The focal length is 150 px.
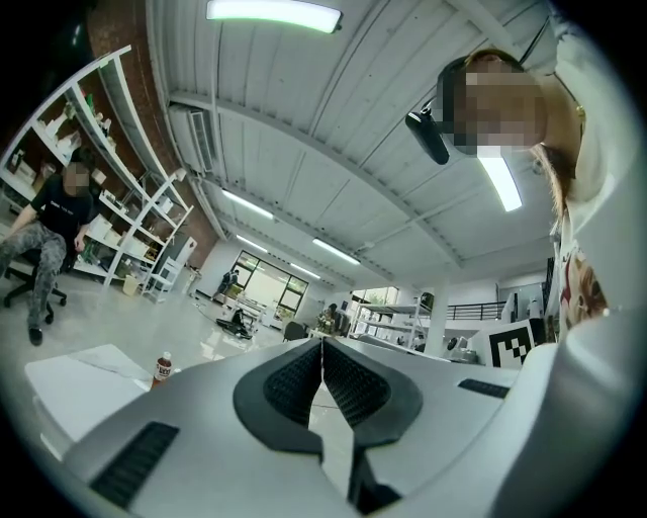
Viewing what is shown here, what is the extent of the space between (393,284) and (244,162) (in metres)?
4.629

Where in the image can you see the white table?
[76,390]

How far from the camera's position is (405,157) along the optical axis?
1456mm

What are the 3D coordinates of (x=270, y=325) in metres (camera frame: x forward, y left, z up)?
(5.334, 1.944, -2.505)

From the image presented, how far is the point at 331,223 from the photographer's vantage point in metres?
3.166

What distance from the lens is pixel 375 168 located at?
174.6cm

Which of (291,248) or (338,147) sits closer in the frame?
(338,147)

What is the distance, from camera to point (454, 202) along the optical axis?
1.475 m

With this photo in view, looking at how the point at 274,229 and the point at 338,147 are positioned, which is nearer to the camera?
the point at 338,147

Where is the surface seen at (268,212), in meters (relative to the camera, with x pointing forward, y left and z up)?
(2.949, 1.093, 0.935)

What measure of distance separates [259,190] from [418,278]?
13.792ft

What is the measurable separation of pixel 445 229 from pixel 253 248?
581.0 cm

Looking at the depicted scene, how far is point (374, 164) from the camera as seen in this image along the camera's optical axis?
1703 millimetres

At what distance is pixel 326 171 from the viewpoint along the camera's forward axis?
2.071 meters

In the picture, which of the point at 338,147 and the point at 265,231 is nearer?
the point at 338,147

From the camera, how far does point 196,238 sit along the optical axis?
4226 mm

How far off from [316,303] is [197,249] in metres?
4.824

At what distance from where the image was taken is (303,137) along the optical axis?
5.202ft

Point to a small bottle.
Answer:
[162, 367]
